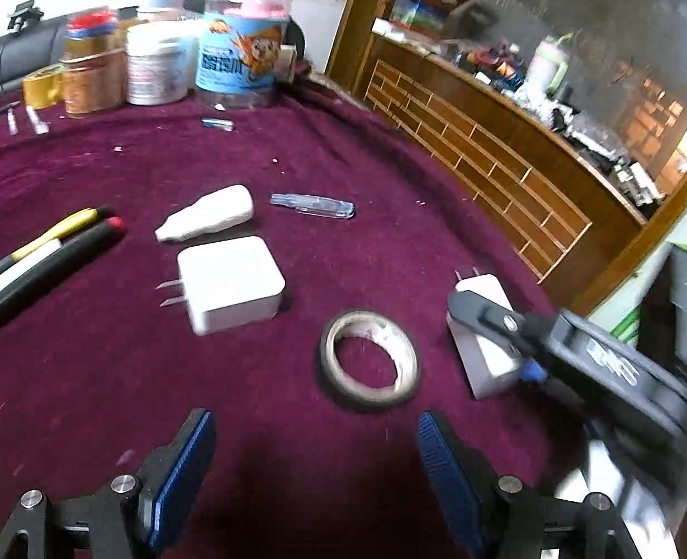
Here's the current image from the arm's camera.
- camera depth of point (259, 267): 186 millimetres
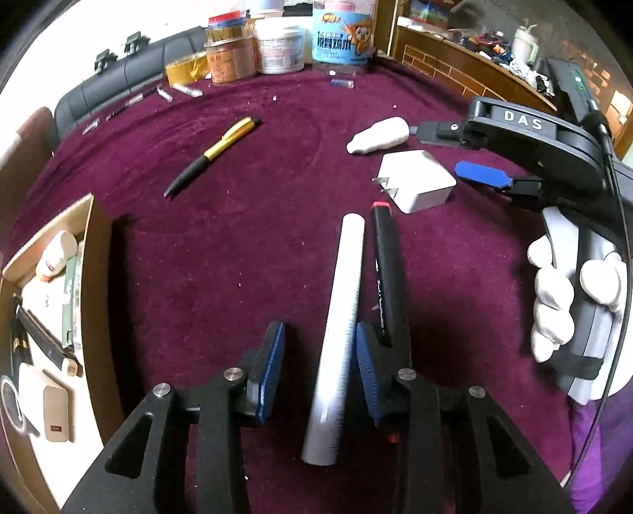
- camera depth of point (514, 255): 158 millimetres
